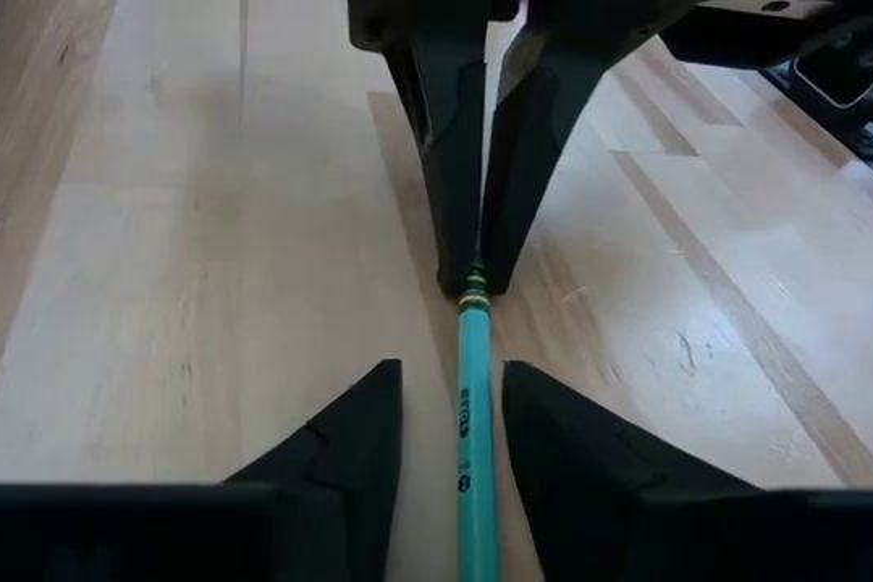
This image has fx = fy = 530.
the teal pen camera depth - 4in.
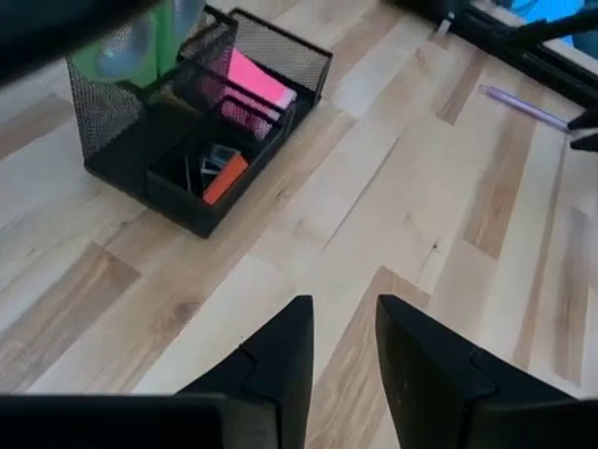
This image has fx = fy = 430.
the organizer at (149, 126) camera depth - 11in.
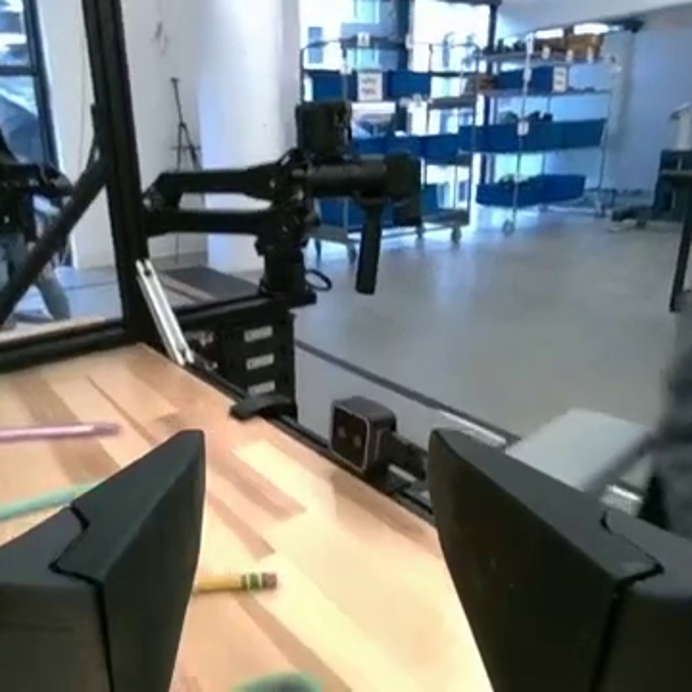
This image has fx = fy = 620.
the yellow pencil camera depth - 15in.
